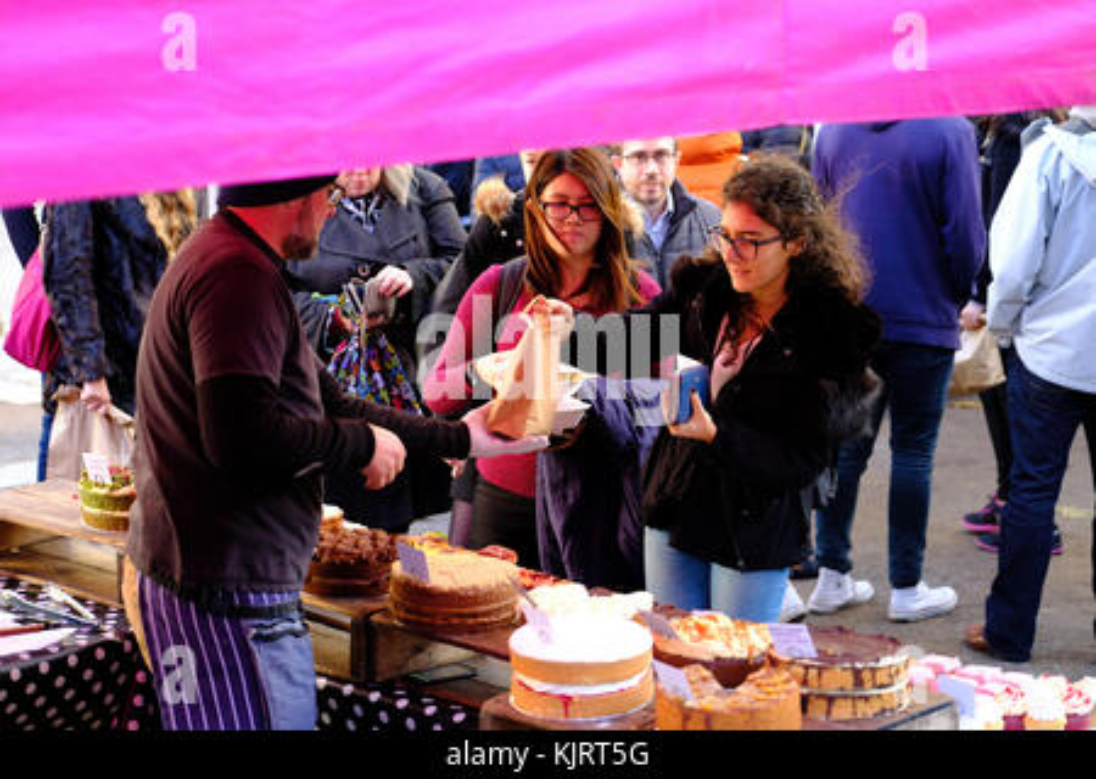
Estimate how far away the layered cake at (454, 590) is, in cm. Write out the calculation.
Endpoints: (390, 579), (520, 602)
Real span ≈ 27.7 cm
Apparent span = √((520 - 390)² + (602 - 579)²) = 132 px
Focal length ≈ 1450 px
Distance = focal length · real span / apparent span = 1450 · 27.7 / 132 = 304.3 cm
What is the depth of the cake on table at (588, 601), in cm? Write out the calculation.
Endpoints: (528, 597), (653, 601)
Real span ≈ 25.1 cm
Apparent span = √((653 - 528)² + (601 - 597)²) = 125 px
Distance = focal length · real span / apparent span = 1450 · 25.1 / 125 = 291.2 cm
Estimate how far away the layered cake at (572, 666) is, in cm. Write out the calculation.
Endpoints: (510, 666), (652, 666)
Real span ≈ 24.8 cm
Apparent span = 652 - 510 = 142 px
Distance = focal length · real span / apparent span = 1450 · 24.8 / 142 = 253.2 cm
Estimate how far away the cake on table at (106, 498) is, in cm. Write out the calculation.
Endpoints: (112, 466), (112, 531)
Real span ≈ 17.3 cm
Apparent span = 531 - 466 = 65 px
Distance = focal length · real span / apparent span = 1450 · 17.3 / 65 = 385.9 cm
